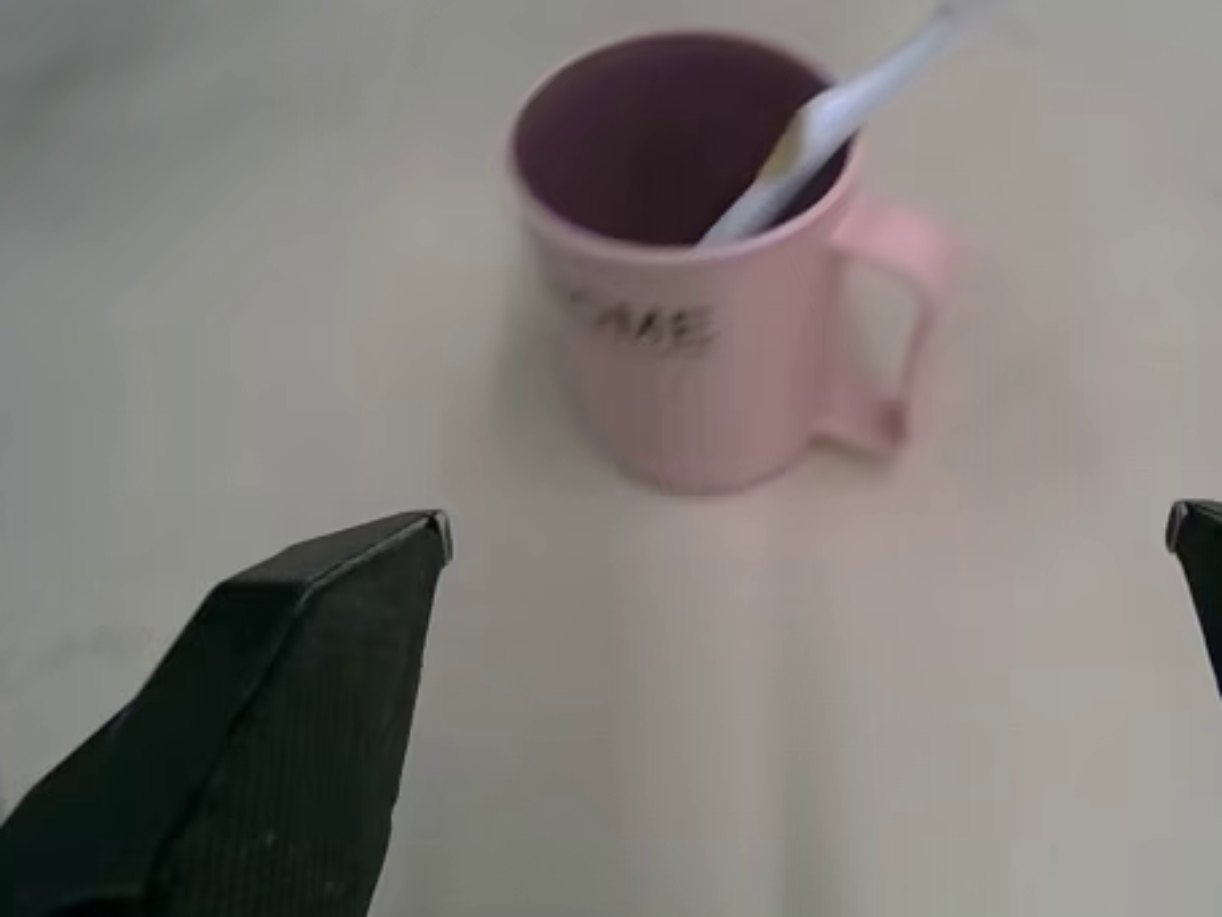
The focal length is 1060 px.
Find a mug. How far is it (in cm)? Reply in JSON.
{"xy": [711, 360], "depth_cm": 23.8}
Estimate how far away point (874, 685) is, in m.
0.264
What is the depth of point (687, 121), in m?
0.260
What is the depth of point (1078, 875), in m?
0.237
